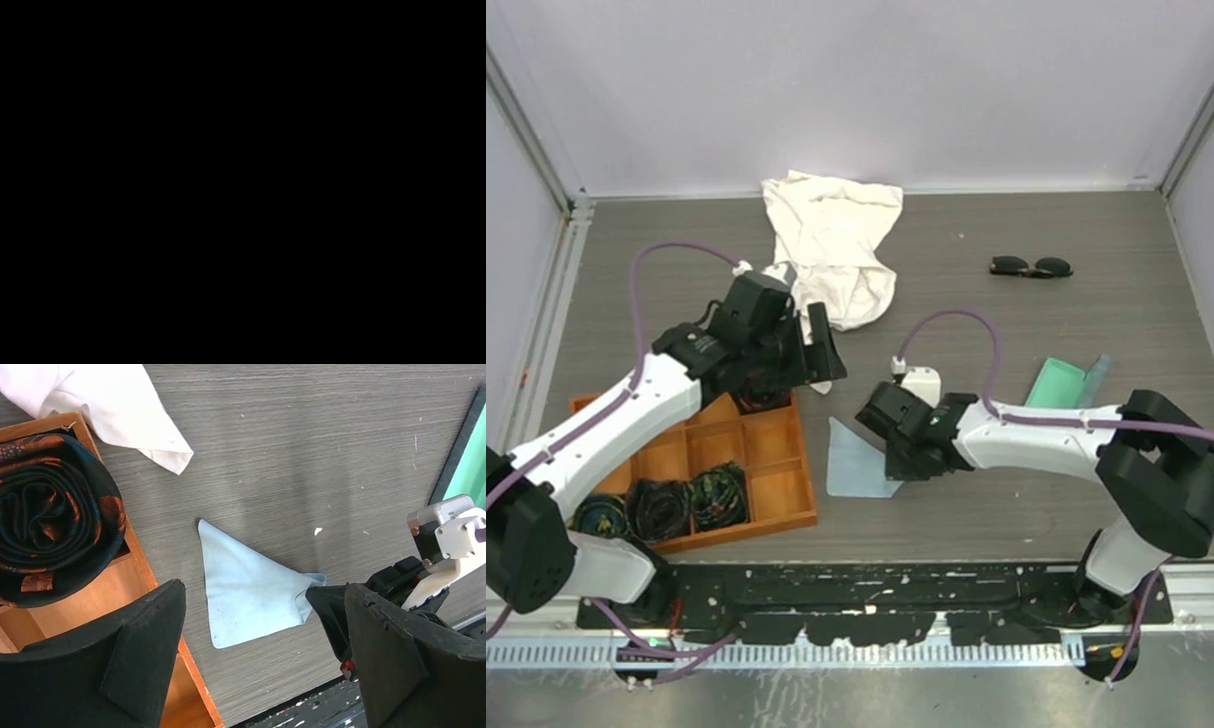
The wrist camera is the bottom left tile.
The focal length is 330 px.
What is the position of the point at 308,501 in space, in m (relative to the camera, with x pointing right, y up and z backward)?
(0.063, 0.043, -0.313)

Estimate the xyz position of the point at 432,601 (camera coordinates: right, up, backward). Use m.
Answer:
(0.137, -0.040, -0.226)

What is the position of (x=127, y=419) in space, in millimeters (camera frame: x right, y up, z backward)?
(-78, 87, -230)

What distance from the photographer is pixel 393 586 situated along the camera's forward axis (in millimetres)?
217

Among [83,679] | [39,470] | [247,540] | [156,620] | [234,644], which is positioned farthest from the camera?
[234,644]

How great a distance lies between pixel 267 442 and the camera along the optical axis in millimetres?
282

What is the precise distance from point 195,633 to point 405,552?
0.263 metres

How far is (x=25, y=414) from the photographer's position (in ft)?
0.713

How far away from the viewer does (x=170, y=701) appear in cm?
30.3

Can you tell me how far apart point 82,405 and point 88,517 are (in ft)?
0.233

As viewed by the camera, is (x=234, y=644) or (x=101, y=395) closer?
(x=101, y=395)

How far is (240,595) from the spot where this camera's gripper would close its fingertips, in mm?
162

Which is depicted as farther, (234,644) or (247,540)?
(234,644)

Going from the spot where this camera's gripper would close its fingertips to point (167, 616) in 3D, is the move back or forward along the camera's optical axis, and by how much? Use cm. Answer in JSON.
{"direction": "back", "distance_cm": 2.2}

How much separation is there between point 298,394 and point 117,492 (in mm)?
184

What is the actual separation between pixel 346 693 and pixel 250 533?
25.8cm

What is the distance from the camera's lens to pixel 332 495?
12.65 inches

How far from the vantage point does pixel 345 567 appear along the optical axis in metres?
0.352

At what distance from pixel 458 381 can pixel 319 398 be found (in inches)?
7.50

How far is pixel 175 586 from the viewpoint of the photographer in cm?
13.9

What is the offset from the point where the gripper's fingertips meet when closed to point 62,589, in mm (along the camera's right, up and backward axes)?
(-110, -6, -41)

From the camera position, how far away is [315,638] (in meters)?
0.361

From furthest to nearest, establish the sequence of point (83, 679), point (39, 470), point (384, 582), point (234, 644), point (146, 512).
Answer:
point (234, 644) > point (146, 512) > point (384, 582) > point (39, 470) > point (83, 679)

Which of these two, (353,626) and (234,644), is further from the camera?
(234,644)

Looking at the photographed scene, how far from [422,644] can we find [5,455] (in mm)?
182

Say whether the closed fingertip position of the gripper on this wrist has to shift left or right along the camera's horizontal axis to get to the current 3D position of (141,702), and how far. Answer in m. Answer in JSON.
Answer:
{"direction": "left", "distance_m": 0.041}

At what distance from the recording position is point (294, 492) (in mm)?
305
